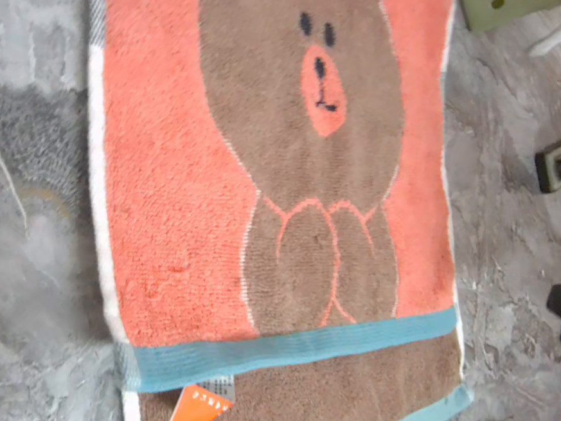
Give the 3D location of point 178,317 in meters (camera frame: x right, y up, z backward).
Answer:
(-0.038, -0.038, -0.157)

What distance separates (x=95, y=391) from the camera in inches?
5.36

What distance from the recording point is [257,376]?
0.19 m

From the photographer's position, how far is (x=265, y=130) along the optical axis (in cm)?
20.9

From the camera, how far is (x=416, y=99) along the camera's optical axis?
31.6 centimetres

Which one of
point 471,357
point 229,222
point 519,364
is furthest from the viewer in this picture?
point 519,364

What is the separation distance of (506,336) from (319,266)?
242 millimetres

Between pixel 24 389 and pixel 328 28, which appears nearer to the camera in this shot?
pixel 24 389

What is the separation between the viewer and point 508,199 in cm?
43.2

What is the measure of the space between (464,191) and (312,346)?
0.691ft

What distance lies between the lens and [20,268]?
0.396ft

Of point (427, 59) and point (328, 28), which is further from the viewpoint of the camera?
point (427, 59)

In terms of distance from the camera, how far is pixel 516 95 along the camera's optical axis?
0.47 m

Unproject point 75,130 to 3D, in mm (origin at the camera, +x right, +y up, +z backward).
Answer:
(-72, 27, -142)

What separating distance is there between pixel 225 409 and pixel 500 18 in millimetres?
349

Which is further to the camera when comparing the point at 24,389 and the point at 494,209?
the point at 494,209

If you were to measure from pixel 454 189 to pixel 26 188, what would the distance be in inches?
12.13

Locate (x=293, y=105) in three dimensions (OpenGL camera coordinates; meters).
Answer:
(0.004, 0.048, -0.226)

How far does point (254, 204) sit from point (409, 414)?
0.16 meters

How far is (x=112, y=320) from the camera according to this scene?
13.1 cm

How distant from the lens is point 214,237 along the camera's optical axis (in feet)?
0.58

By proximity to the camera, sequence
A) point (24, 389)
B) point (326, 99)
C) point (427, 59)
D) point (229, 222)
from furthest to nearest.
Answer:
point (427, 59), point (326, 99), point (229, 222), point (24, 389)

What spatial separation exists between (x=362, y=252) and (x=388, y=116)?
0.279 feet
